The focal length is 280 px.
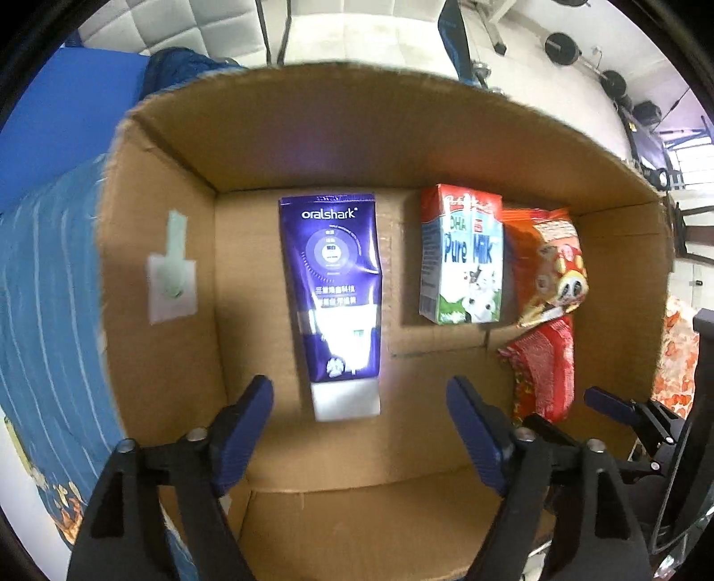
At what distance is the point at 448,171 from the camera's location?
0.14 m

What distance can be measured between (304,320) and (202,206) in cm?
9.7

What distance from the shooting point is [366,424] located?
19.1 centimetres

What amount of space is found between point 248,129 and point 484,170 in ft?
0.42

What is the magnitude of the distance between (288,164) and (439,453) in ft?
0.80

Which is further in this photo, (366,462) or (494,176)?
(366,462)

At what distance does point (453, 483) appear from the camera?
188 mm

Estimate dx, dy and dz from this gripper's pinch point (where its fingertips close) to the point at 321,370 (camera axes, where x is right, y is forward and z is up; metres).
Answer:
(-0.022, 0.026, -0.006)

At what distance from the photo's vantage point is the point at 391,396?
7.53 inches

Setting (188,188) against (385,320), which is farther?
(385,320)

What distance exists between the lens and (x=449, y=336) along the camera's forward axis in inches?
7.61

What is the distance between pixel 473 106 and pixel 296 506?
0.28 meters

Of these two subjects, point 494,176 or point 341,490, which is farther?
point 341,490

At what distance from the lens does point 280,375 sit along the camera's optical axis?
0.589ft

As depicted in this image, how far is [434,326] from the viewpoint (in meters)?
0.19

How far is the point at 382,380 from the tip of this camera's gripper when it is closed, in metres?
0.06

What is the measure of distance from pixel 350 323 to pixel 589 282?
0.21m

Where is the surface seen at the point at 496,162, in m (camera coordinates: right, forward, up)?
(0.076, 0.124, 0.078)

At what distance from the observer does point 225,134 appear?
0.09m

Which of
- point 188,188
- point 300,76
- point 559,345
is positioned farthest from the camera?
point 559,345

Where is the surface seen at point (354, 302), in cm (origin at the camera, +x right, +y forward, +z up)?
(-0.3, 15.9, 0.0)

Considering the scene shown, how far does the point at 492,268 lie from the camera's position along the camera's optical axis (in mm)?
159

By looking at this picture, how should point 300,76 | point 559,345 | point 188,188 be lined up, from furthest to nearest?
point 559,345 > point 188,188 > point 300,76

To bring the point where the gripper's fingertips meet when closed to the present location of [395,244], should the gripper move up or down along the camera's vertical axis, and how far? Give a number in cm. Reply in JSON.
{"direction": "up", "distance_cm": 7.3}

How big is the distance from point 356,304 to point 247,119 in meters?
0.11

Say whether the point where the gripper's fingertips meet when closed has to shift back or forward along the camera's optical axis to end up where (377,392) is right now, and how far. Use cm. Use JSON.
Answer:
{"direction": "forward", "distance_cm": 3.7}

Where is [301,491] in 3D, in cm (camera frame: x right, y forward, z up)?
(-5.0, 18.9, -16.2)
